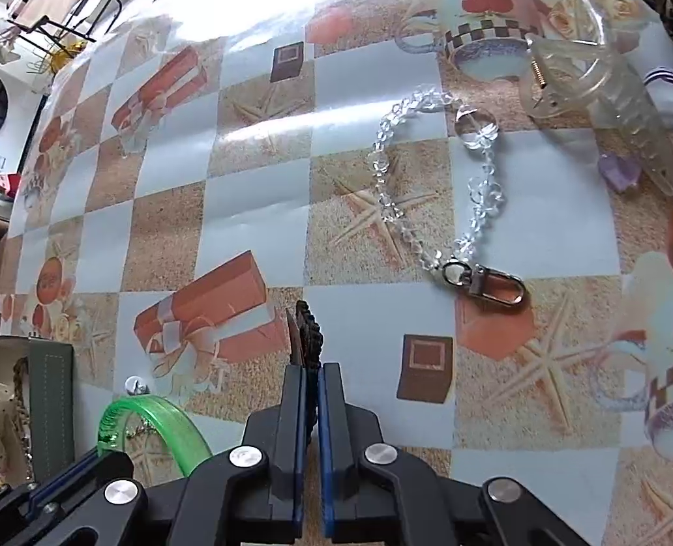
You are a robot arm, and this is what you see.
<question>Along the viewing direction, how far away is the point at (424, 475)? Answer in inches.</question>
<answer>Estimated at 2.8 in.</answer>
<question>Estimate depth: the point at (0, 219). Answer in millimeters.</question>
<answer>Estimated at 633 mm.</answer>
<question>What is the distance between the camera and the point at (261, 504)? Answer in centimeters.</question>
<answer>Somewhere near 6.8 cm.</answer>
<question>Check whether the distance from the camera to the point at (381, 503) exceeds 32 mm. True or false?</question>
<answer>True</answer>
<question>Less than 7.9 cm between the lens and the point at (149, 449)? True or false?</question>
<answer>False</answer>
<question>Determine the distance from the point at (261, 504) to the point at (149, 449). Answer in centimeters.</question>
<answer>Best guess: 16.1 cm.</answer>
